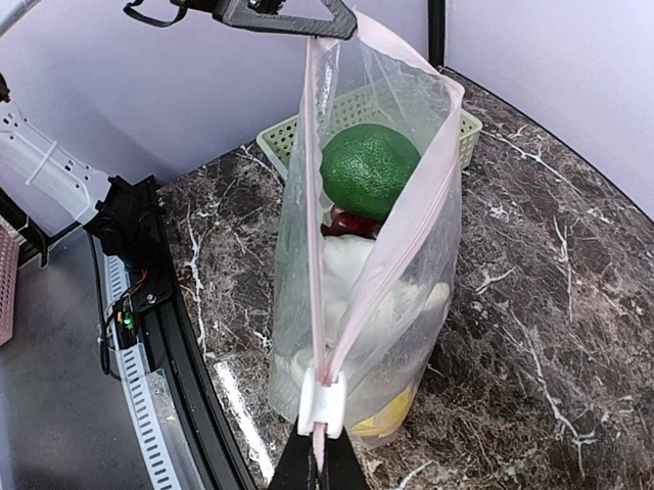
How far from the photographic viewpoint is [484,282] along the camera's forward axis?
0.413 metres

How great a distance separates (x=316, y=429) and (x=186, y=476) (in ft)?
1.209

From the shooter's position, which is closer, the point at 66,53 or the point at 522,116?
the point at 66,53

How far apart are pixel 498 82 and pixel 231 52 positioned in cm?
54.9

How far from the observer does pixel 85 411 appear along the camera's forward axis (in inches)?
15.26

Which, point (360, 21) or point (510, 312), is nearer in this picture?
point (360, 21)

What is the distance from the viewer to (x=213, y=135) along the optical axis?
661 millimetres

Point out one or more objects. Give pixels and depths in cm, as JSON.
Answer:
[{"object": "white slider", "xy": [323, 401], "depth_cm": 8.0}]

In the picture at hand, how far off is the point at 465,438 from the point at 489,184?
375 mm

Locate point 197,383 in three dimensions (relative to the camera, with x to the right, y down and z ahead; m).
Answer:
(-0.150, 0.173, 0.399)

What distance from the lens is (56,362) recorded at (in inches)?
17.27

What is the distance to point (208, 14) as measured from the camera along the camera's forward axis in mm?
487

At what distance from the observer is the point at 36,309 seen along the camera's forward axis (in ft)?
1.668

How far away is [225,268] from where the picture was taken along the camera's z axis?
1.620 ft

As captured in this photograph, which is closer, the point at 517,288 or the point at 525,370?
the point at 525,370

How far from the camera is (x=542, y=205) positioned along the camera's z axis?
461 mm

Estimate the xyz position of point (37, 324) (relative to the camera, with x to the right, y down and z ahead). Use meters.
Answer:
(-0.513, 0.144, 0.489)

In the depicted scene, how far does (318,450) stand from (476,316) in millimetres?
374
